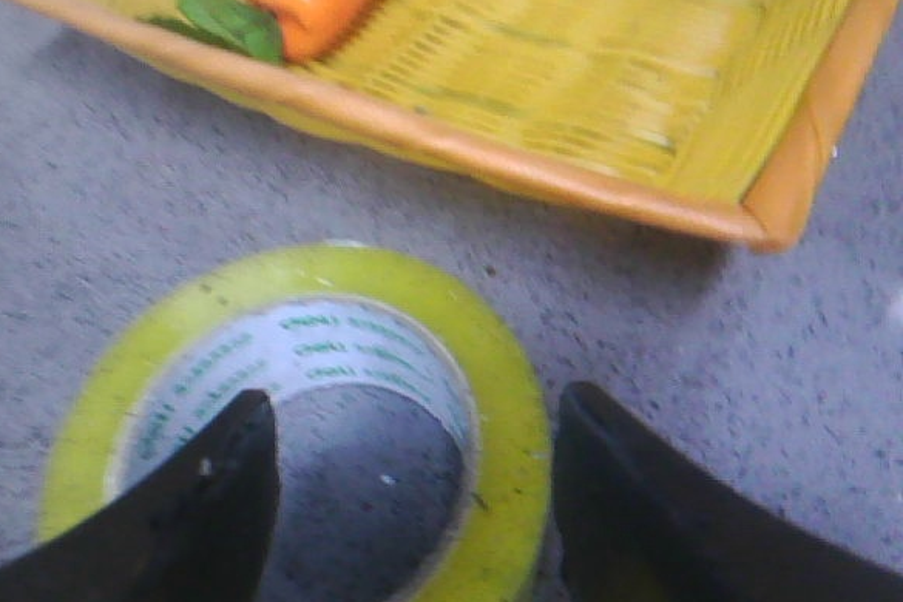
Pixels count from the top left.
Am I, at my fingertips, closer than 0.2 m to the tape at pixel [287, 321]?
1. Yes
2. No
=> 1
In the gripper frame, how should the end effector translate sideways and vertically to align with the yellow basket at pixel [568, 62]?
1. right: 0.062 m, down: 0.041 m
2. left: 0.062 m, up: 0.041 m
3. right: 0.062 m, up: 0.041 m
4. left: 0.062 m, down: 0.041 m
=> 3
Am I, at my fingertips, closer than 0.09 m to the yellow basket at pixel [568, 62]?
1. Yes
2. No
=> 2
